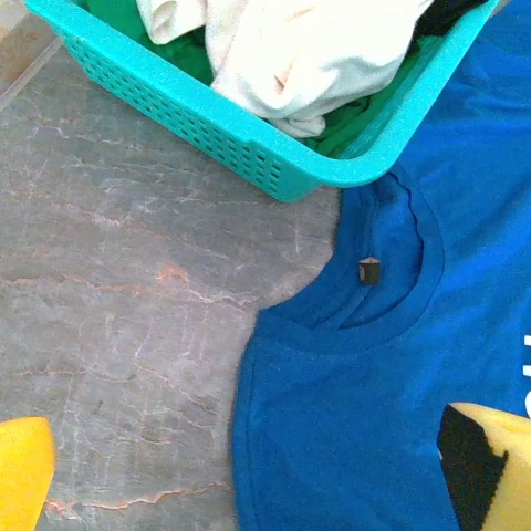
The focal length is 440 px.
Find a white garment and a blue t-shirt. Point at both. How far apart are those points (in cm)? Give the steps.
White garment: pixel (169, 19), depth: about 25.5 cm
Blue t-shirt: pixel (479, 314), depth: about 29.3 cm
Offset in the image plane: about 27.1 cm
Depth offset = 29.3 - 25.5 = 3.8 cm
Total distance = sqrt(offset in the image plane^2 + depth offset^2) = sqrt(27.1^2 + 3.8^2) = 27.4 cm
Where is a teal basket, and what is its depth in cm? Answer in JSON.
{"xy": [236, 132], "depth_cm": 20.7}
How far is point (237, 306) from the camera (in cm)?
28.6
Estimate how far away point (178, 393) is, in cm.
26.4
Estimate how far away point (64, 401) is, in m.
0.256
